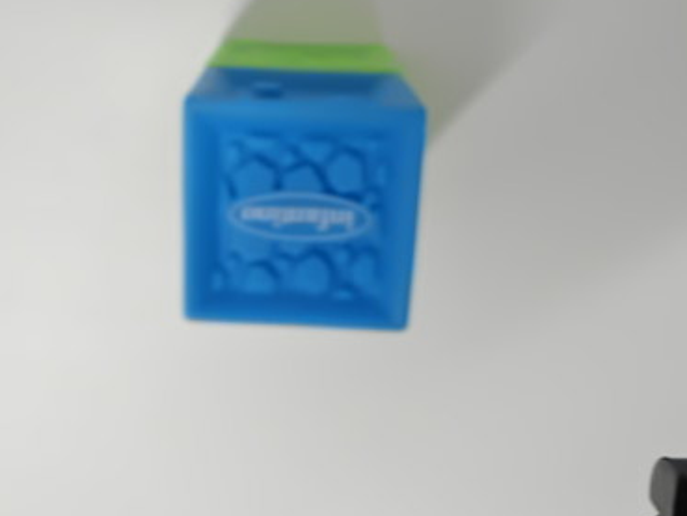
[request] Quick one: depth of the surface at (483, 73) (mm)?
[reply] About 306 mm
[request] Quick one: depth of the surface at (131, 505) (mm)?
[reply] About 355 mm
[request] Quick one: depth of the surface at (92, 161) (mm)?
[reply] About 310 mm
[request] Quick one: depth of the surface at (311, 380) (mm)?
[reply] About 340 mm
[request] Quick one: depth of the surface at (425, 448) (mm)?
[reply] About 351 mm
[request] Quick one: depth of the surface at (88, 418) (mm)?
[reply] About 342 mm
